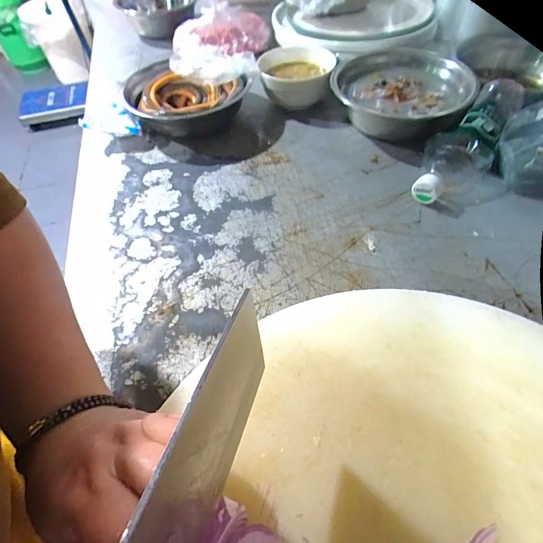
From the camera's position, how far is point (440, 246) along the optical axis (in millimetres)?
401

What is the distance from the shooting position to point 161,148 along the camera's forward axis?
0.54m

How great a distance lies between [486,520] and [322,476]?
10.1cm

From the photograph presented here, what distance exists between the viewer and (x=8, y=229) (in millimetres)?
234

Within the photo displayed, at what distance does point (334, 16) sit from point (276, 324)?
672 millimetres

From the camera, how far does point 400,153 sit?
1.690 ft

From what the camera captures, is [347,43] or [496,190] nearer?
[496,190]

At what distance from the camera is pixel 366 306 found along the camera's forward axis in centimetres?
30.5

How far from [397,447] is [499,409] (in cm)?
8.2

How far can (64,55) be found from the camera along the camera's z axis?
83.29 inches

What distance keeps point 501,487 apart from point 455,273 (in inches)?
8.23

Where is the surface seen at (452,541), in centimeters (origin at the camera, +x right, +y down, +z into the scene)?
(10.9, 16.2, 20.9)

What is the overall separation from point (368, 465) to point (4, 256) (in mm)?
278

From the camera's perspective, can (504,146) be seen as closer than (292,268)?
No

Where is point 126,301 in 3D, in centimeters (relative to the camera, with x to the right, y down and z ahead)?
(-15.8, 3.3, 37.9)

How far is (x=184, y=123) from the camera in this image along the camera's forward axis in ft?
1.66

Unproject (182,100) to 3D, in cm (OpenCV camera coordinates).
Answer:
(-14.6, -28.0, 57.2)

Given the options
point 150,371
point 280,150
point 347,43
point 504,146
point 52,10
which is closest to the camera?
point 150,371

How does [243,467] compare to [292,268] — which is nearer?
[243,467]

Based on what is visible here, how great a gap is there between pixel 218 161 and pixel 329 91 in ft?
0.74

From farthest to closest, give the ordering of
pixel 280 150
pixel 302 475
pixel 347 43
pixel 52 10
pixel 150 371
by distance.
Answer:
pixel 52 10
pixel 347 43
pixel 280 150
pixel 150 371
pixel 302 475

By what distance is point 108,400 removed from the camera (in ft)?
0.76

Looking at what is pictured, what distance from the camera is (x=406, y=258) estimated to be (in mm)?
395
